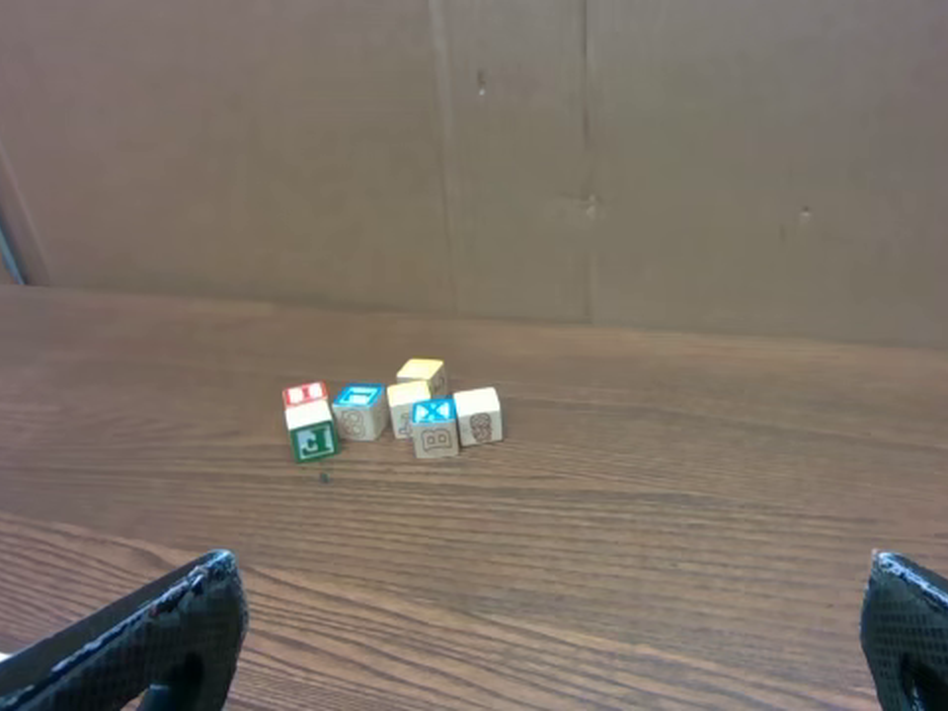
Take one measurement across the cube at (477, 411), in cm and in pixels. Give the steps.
Physical size ≈ 4.0 cm
Opposite edges: (474, 389), (483, 444)
Apparent size = sqrt((483 - 474)^2 + (444 - 389)^2) = 56 px
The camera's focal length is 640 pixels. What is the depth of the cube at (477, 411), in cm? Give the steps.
Depth = focal length * physical size / apparent size = 640 * 4.0 / 56 = 45.7 cm
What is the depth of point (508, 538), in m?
0.376
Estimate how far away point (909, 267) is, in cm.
54.4
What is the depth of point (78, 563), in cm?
37.0
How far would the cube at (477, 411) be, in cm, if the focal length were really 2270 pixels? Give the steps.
Depth = focal length * physical size / apparent size = 2270 * 4.0 / 56 = 162.1 cm
